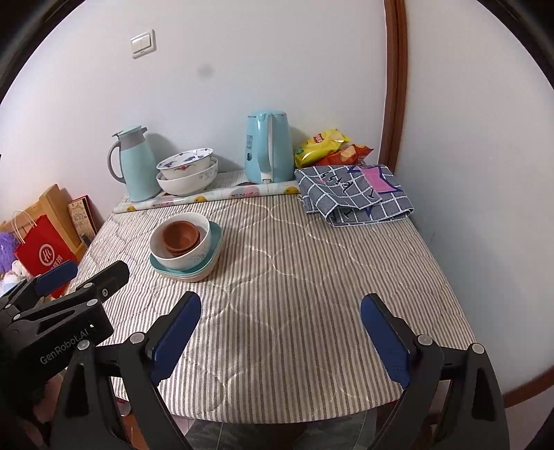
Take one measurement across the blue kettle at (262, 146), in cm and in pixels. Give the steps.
True size ~ 12.8 cm
Edges: (245, 148), (292, 145)
Size in pixels = sqrt((292 - 245)**2 + (148 - 145)**2) = 47 px
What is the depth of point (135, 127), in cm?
47.5
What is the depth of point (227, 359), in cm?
26.2
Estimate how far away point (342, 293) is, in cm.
33.7
